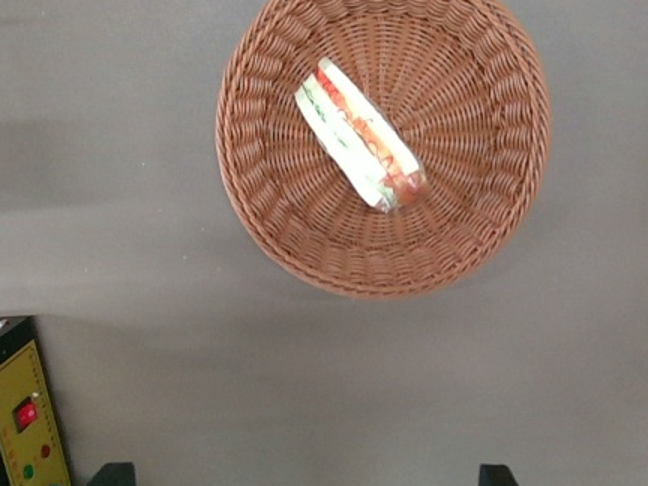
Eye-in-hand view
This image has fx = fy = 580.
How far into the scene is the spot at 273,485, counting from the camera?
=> Its depth is about 668 mm.
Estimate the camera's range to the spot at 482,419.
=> About 638 mm.
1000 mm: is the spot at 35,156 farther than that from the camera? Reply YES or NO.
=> NO
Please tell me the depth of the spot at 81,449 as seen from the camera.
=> I'd estimate 665 mm.
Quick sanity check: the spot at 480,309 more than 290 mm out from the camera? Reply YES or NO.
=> YES
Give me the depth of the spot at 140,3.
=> Looks like 550 mm.
